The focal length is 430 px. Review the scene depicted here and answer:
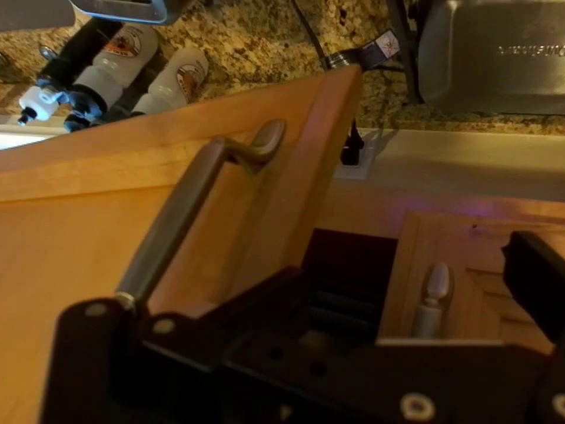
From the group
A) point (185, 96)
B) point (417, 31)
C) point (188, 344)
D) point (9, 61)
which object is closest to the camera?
point (188, 344)

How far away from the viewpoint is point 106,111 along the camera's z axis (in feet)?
2.742

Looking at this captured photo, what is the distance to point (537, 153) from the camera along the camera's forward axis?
0.641 meters

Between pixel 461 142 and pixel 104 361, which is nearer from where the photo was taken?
pixel 104 361

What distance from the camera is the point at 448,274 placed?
0.675 feet

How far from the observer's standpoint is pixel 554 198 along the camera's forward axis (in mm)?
589

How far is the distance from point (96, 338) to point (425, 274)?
6.38 inches

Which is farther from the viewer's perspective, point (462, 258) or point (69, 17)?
point (69, 17)

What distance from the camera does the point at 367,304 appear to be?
315 mm

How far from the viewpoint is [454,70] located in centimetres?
57.0

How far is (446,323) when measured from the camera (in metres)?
0.192

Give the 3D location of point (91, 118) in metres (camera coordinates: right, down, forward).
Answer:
(-0.358, -0.176, 0.840)

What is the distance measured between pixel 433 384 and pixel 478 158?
67.1cm

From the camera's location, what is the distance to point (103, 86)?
82.9 cm

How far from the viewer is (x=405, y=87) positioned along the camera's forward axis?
2.448 feet

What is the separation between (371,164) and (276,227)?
60.4cm

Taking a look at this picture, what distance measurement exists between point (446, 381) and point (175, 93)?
859 millimetres

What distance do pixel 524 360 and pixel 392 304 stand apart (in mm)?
121

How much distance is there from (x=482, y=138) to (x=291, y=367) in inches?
27.81

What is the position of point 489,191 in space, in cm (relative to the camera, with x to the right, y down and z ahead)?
(31.2, -3.2, 63.1)

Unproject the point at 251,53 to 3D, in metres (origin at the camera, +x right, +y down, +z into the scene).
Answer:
(-0.061, -0.319, 0.874)

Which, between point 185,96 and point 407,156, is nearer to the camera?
point 407,156

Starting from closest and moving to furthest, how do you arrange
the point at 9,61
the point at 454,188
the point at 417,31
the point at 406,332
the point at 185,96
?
the point at 406,332 → the point at 417,31 → the point at 454,188 → the point at 185,96 → the point at 9,61
